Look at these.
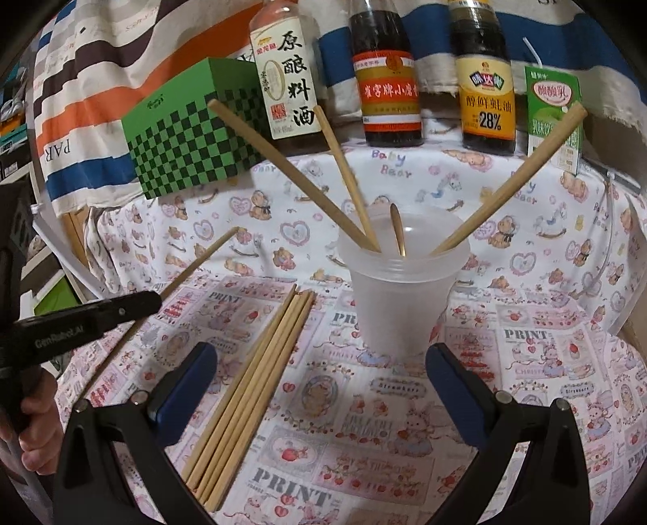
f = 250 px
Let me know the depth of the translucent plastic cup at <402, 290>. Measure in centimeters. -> 14.4
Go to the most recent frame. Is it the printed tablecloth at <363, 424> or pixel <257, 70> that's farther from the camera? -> pixel <257, 70>
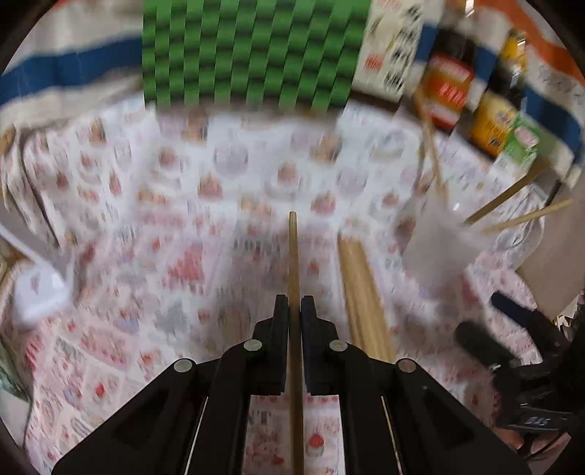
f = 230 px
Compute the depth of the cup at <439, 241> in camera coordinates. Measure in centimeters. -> 19.2
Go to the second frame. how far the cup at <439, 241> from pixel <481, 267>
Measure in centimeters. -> 19.5
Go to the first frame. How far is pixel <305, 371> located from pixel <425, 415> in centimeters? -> 10.4
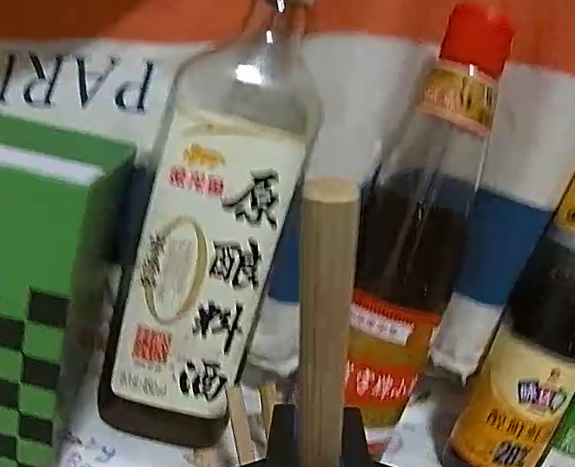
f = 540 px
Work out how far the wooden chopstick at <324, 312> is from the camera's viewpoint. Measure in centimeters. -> 7.2
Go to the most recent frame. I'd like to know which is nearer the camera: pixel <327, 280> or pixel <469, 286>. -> pixel <327, 280>
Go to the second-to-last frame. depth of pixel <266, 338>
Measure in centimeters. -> 8.5
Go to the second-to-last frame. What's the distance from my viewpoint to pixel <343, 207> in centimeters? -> 26.4
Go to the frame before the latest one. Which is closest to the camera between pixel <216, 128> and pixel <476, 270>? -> pixel <216, 128>
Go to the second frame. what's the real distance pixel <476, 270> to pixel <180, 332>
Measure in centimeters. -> 40.3
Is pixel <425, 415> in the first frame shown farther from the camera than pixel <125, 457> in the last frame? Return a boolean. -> false
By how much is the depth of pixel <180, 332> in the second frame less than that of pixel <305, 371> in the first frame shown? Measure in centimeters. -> 3.8
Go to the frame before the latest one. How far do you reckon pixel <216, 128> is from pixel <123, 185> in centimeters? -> 13.7
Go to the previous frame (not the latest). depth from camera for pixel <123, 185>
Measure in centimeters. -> 20.6
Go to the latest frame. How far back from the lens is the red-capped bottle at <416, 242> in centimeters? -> 25.4
